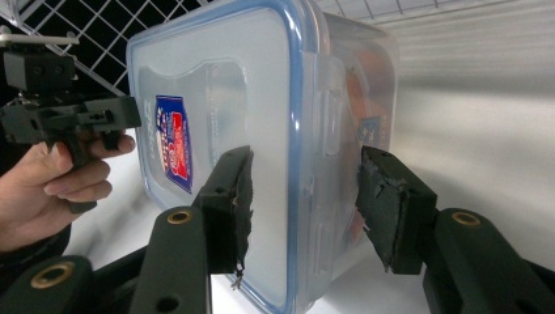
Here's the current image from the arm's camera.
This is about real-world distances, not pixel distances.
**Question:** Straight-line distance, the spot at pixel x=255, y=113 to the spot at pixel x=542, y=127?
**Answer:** 12.6 cm

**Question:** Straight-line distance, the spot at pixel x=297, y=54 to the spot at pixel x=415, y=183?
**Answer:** 4.7 cm

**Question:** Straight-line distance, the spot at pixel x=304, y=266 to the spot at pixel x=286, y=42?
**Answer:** 6.9 cm

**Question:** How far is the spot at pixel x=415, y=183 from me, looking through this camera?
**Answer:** 7.5 cm

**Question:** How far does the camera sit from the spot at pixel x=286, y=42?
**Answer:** 8.0 cm

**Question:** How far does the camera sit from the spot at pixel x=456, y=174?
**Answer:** 13.5 cm

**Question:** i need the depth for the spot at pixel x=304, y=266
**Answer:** 9.1 cm

